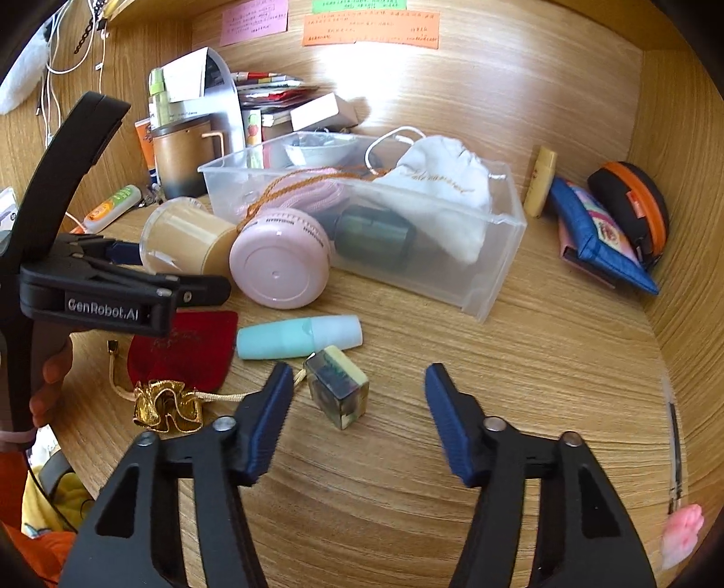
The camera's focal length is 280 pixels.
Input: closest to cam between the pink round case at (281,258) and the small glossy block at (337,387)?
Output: the small glossy block
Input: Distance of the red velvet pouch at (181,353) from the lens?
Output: about 13.8 centimetres
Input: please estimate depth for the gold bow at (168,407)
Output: about 11.0 centimetres
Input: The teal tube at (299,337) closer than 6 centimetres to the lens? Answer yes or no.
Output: no
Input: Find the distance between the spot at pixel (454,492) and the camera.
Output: about 10.1 centimetres
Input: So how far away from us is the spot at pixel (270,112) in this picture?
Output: about 30.7 centimetres
